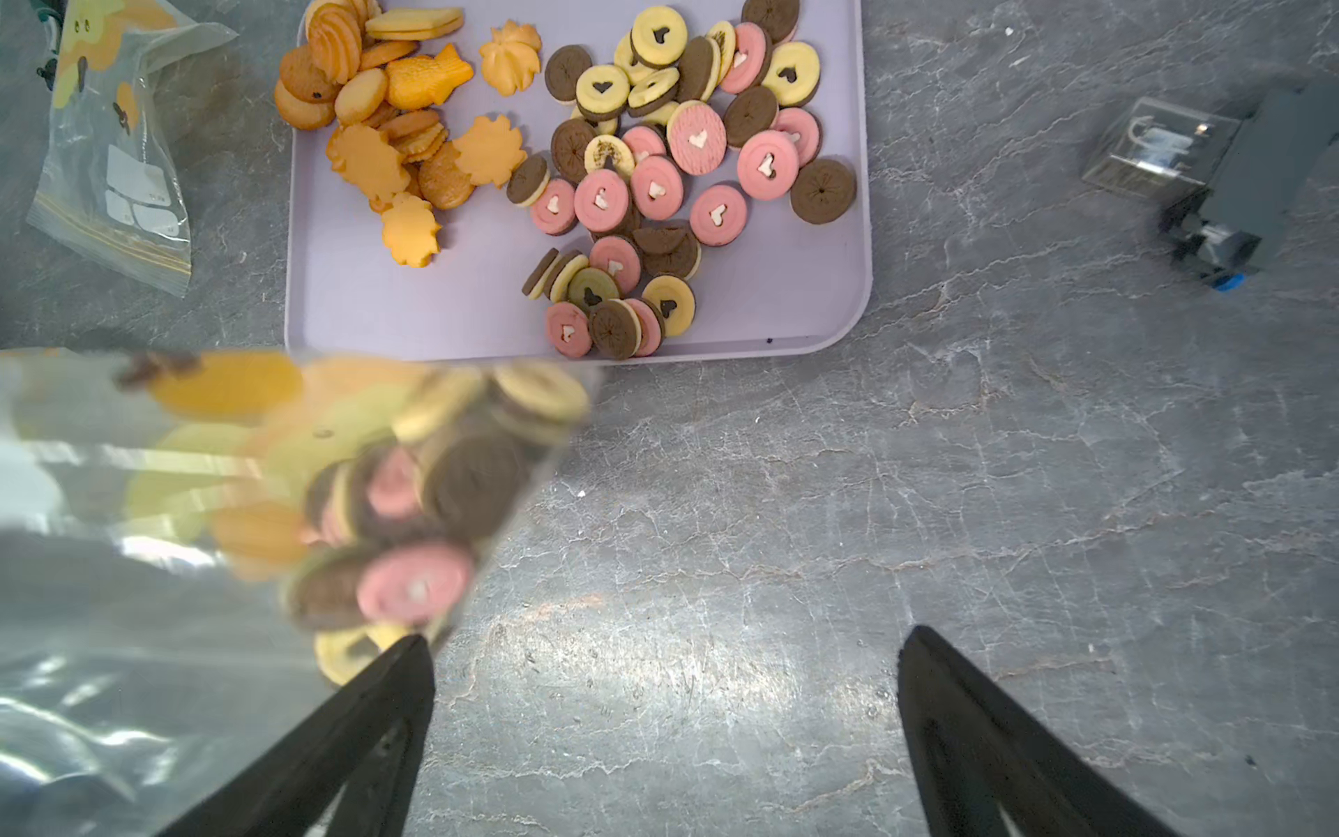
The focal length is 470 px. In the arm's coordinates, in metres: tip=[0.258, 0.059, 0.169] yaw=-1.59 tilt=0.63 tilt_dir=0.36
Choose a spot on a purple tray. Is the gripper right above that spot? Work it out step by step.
Purple tray: at (449, 311)
Where the gripper would land: (739, 542)
Error right in the picture ≈ -0.186 m
Error up in the picture ≈ 0.131 m
Picture right, in the arm's axes = (cos(yaw), sin(yaw)) = (cos(-1.59), sin(-1.59)) = (-0.019, -1.000)
Picture up, in the arm's axes = (-sin(yaw), cos(yaw)) = (1.000, -0.019)
Move = error right * picture right + error up * picture up = -0.186 * (-0.019, -1.000) + 0.131 * (1.000, -0.019) = (0.135, 0.184) m
Goal = tip + move = (0.258, 0.059) + (0.135, 0.184) = (0.393, 0.243) m
Distance to move = sqrt(0.135^2 + 0.184^2) = 0.228 m
Lined up (within 0.02 m)? 0.228 >= 0.02, so no
